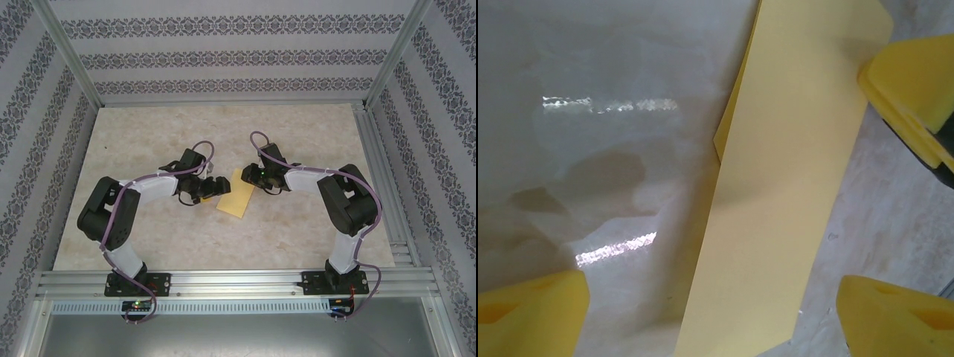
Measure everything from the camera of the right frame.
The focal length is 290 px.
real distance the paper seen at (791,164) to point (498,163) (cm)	12
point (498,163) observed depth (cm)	8
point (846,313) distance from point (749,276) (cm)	7
